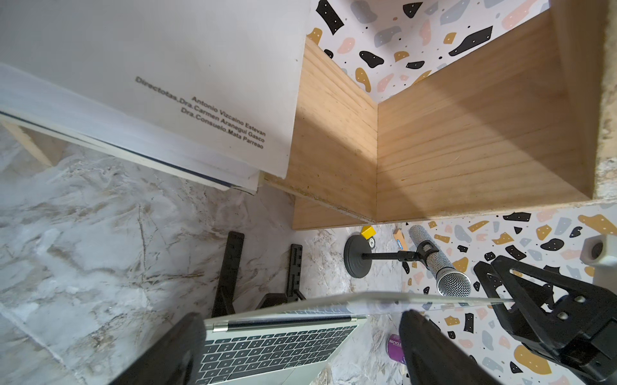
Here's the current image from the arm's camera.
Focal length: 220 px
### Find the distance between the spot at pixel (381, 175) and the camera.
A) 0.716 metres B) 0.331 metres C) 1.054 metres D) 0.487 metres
B

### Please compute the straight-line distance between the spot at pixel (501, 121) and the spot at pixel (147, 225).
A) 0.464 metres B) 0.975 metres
A

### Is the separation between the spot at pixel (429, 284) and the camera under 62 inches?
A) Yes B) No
A

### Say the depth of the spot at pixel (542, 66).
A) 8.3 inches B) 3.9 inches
A

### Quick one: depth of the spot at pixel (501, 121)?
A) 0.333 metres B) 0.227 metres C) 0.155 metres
B

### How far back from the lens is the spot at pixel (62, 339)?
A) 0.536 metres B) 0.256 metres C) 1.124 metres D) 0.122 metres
B

